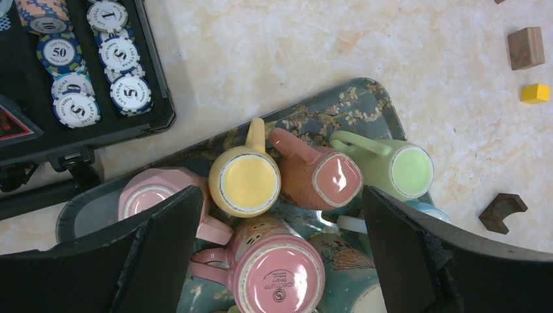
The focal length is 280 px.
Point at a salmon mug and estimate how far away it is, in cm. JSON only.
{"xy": [271, 274], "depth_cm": 25.2}
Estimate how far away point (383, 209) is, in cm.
12.0
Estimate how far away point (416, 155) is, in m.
0.303
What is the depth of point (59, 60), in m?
0.281
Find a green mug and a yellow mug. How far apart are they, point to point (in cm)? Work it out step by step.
Green mug: pixel (392, 161), depth ≈ 29.6 cm
Yellow mug: pixel (244, 174), depth ≈ 26.0 cm
Difference in the image plane ≈ 15.1 cm
Depth difference = 29.6 - 26.0 = 3.6 cm
Total distance = √(difference in the image plane² + depth difference²) = √(15.1² + 3.6²) = 15.5 cm
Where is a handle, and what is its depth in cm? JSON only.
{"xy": [291, 146], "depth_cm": 30.1}
